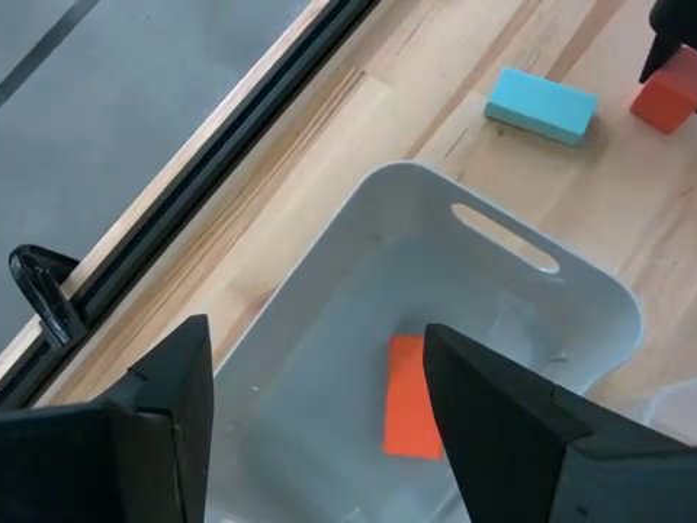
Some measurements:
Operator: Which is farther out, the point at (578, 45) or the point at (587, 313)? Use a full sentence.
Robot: Of the two, the point at (578, 45) and the point at (587, 313), the farther is the point at (578, 45).
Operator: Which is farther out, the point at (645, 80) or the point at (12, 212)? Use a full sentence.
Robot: Of the two, the point at (645, 80) and the point at (12, 212), the farther is the point at (12, 212).
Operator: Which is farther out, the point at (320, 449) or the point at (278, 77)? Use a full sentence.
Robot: Of the two, the point at (320, 449) and the point at (278, 77), the farther is the point at (278, 77).
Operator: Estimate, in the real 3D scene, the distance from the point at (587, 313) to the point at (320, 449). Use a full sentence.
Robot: The point at (587, 313) and the point at (320, 449) are 16.1 cm apart.
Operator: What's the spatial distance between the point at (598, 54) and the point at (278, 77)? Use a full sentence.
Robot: The segment joining the point at (598, 54) and the point at (278, 77) has a length of 21.5 cm.
